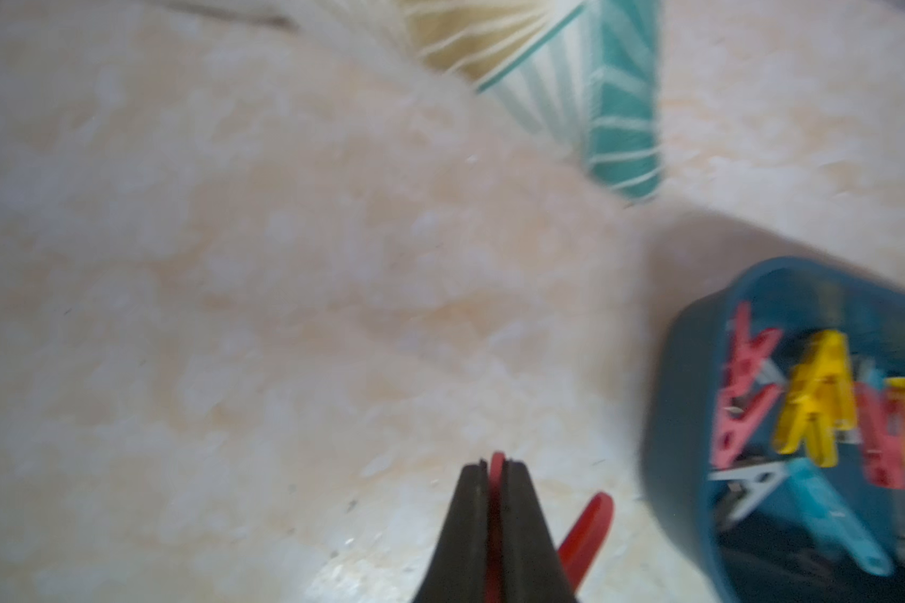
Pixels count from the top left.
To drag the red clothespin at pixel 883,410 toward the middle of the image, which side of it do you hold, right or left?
left
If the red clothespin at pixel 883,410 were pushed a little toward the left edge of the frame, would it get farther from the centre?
no
